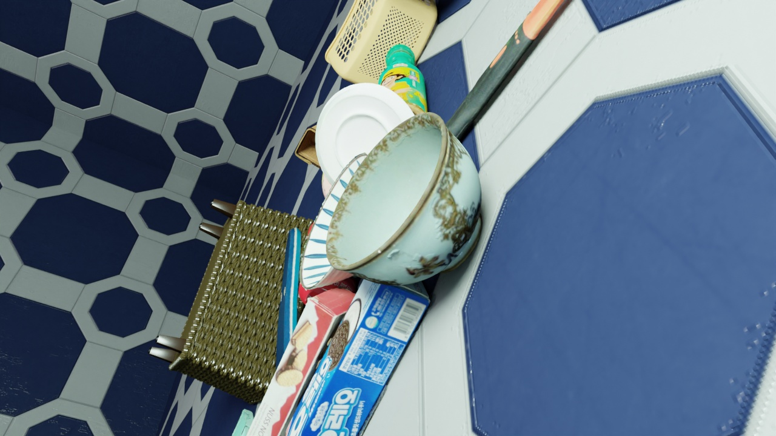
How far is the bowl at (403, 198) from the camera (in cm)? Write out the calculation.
Opposite edges: (407, 119), (407, 284)
Physical span ≈ 15.0 cm
Span in pixels = 284 − 119 = 165 px
Focal length ≈ 560 px
Distance from the camera = focal length × physical span / span in pixels = 560 × 15.0 / 165 = 50.9 cm
